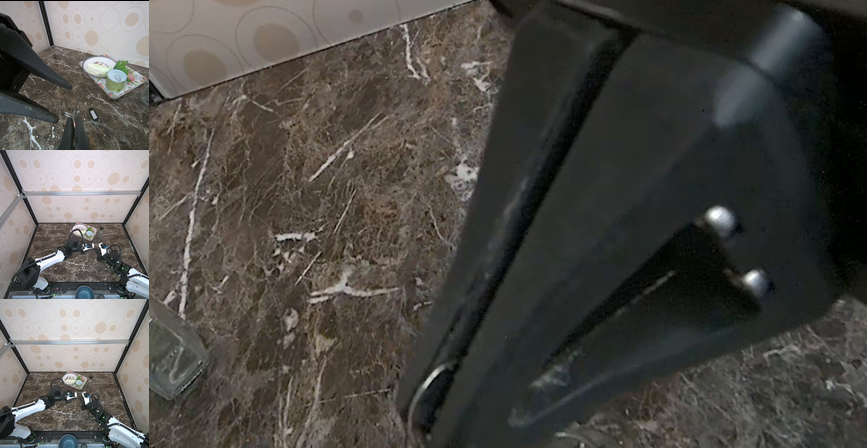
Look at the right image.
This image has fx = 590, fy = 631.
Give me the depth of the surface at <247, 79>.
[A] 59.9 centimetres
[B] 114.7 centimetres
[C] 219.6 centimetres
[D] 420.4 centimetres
A
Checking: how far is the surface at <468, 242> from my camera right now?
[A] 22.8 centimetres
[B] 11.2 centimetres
B
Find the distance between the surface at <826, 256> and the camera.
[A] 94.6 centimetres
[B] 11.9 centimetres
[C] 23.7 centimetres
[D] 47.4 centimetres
B
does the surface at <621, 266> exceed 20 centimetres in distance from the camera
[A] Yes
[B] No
B
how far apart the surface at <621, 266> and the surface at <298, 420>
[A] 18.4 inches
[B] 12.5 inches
B
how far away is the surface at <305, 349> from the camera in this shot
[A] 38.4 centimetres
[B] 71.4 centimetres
A
